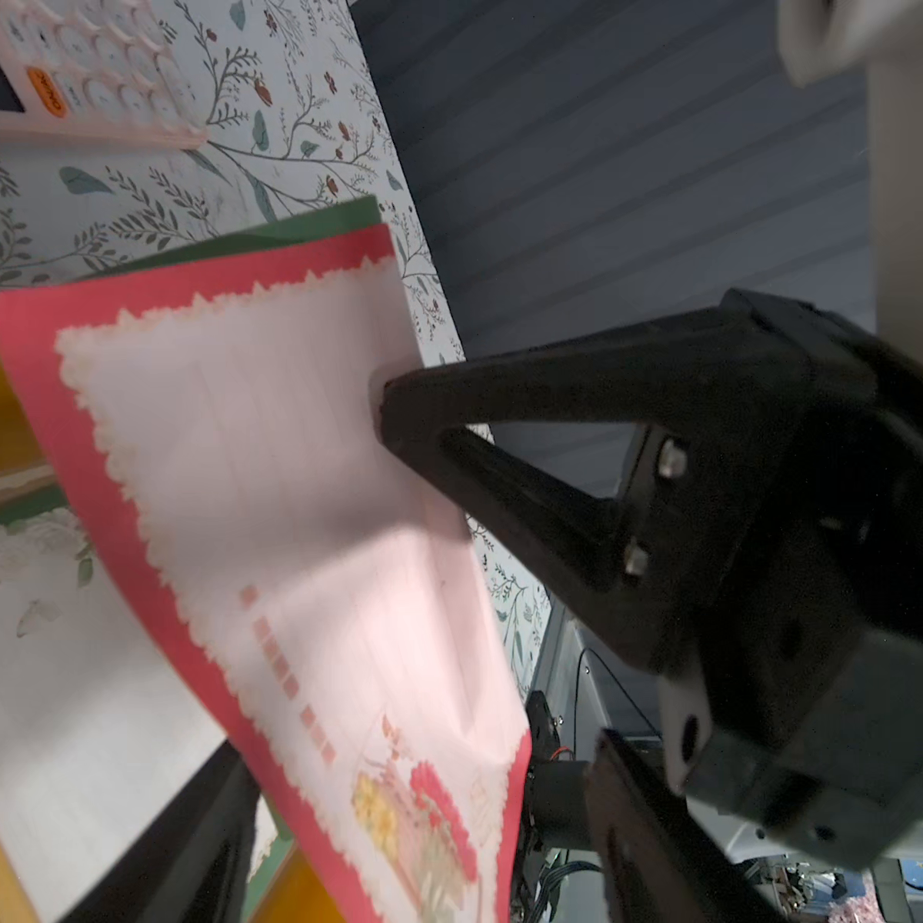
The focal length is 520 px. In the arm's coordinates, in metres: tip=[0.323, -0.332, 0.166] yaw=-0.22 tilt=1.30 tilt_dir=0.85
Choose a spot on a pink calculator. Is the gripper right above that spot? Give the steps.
Pink calculator: at (34, 68)
Going straight down, the gripper lands at: (342, 757)
Offset right in the picture ≈ -0.084 m
Offset up in the picture ≈ 0.216 m
Picture right, in the arm's axes = (cos(yaw), sin(yaw)) = (cos(-0.22), sin(-0.22)) = (0.976, -0.218)
Picture up, in the arm's axes = (-sin(yaw), cos(yaw)) = (0.218, 0.976)
Move = offset right · picture right + offset up · picture up = -0.084 · (0.976, -0.218) + 0.216 · (0.218, 0.976) = (-0.035, 0.229) m
New position = tip + move = (0.323, -0.332) + (-0.035, 0.229) = (0.288, -0.103) m
Distance to move = √((-0.035)² + 0.229²) = 0.232 m
Lined up (within 0.02 m)? 0.232 ≥ 0.02, so no
